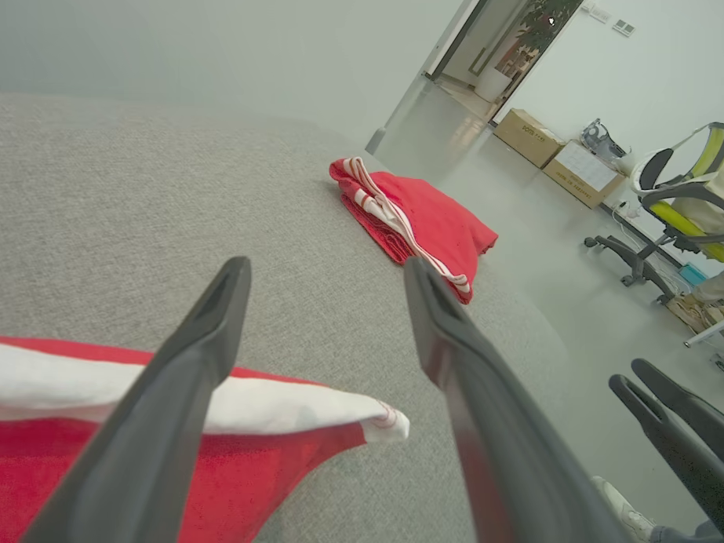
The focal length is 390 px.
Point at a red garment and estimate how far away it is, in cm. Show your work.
Location: (412, 218)
Endpoints: (330, 172), (477, 262)
Size in pixels = √((477 − 330)² + (262 − 172)²) = 172 px
Real size ≈ 16.1 cm
Depth = focal length × real size / size in pixels = 390 × 16.1 / 172 = 36.5 cm
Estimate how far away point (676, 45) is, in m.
2.655
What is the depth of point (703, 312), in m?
2.264
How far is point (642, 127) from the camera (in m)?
2.846
